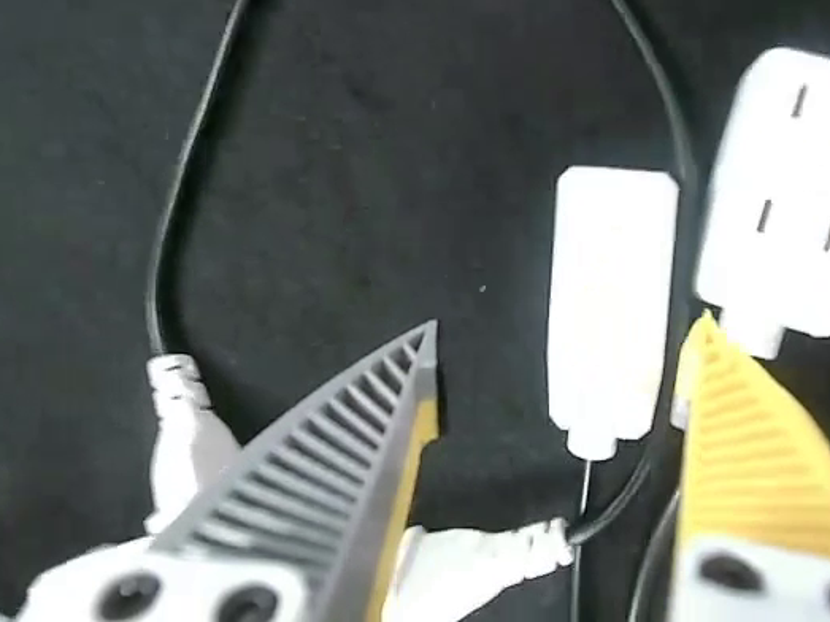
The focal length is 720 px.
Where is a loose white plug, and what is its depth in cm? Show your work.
Position in the image: (610, 280)
Endpoints: (549, 313), (666, 320)
Span in pixels = √((666 - 549)² + (320 - 313)²) = 117 px
Actual span ≈ 2.2 cm
Depth = focal length × actual span / span in pixels = 720 × 2.2 / 117 = 13.5 cm
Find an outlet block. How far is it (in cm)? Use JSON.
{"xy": [808, 256], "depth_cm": 13.1}
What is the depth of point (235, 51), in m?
0.169
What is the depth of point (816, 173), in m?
0.130
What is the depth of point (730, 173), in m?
0.134
